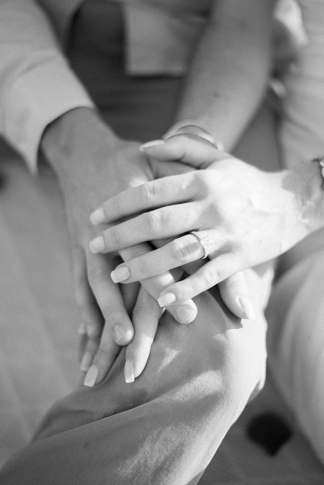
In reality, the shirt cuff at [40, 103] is five inches wide.
